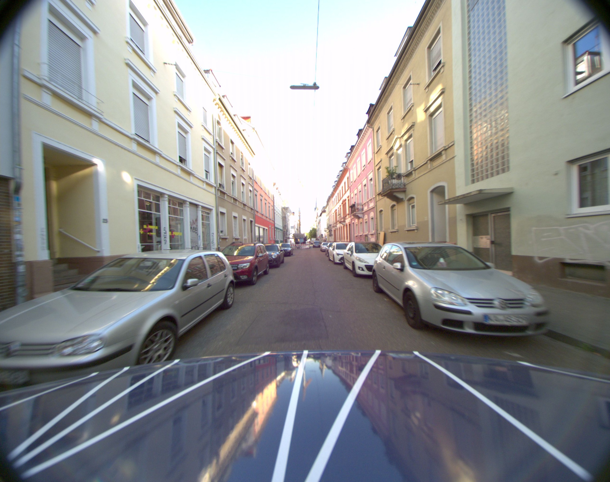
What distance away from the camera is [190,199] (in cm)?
1097

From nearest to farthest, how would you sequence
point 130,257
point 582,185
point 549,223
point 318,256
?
point 582,185 < point 549,223 < point 130,257 < point 318,256

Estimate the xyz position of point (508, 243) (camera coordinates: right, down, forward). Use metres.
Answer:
(6.27, 0.02, 6.62)

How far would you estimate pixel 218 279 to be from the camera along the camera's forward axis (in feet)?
15.4

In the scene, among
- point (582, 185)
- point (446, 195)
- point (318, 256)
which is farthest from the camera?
point (318, 256)

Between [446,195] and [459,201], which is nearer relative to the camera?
[459,201]

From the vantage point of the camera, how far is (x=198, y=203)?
38.4 ft

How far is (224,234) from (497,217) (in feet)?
48.5

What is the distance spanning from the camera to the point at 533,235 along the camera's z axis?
5683 mm

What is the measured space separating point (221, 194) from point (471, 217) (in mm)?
14117

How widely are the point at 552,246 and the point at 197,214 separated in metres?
13.9

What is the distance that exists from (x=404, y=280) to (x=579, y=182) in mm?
4794

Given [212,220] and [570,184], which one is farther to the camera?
[212,220]

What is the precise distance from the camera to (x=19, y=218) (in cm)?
445

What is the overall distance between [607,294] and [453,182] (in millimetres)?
5589

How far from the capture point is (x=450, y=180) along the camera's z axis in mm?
8867

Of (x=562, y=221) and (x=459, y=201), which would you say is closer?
(x=562, y=221)

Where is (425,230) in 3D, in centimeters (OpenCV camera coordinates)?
(606, -64, 1091)

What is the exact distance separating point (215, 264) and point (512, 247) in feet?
27.3

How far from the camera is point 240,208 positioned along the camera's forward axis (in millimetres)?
18861

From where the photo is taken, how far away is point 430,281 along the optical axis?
12.1ft

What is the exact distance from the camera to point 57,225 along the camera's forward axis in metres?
6.12

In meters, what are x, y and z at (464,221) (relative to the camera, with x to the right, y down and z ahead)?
(6.03, -0.82, 8.17)
